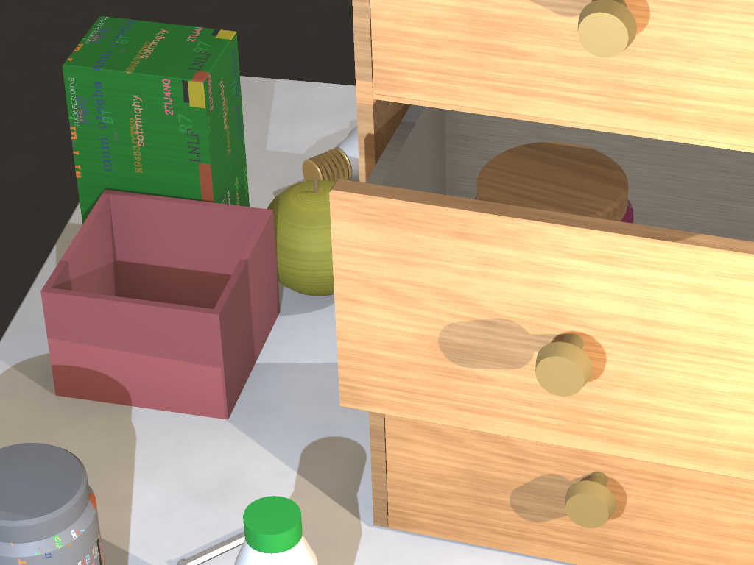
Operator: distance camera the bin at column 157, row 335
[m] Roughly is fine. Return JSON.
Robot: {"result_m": 1.4}
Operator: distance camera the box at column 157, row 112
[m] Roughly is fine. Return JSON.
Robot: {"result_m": 1.4}
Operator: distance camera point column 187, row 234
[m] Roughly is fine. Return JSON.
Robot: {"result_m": 1.5}
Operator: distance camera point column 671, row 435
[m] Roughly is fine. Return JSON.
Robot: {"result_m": 1.1}
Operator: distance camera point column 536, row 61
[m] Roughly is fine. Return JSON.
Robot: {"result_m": 1.1}
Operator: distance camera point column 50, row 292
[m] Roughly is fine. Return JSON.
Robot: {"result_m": 1.4}
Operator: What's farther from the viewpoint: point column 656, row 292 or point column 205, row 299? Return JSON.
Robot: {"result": "point column 205, row 299"}
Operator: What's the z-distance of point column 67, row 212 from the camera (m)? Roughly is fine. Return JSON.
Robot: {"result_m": 3.3}
